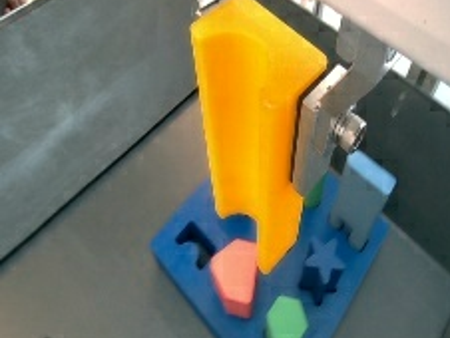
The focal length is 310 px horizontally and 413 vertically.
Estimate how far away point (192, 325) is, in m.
0.41
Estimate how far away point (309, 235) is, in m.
0.41
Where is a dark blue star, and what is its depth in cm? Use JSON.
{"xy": [323, 269], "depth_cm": 33.8}
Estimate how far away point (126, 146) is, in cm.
52.5
